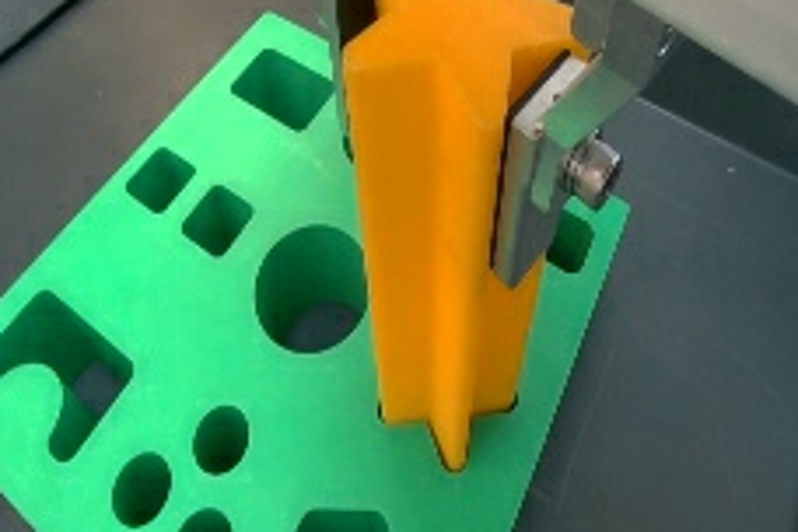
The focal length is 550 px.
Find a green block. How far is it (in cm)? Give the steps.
Location: (152, 397)
Endpoints: (41, 260), (515, 516)
Apparent span = sqrt((515 - 41)^2 + (516 - 260)^2) = 539 px
True span ≈ 23.2 cm
Depth = focal length * true span / apparent span = 550 * 23.2 / 539 = 23.7 cm
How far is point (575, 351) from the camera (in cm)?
23.8
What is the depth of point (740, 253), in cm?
32.3
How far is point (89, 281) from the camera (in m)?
0.251
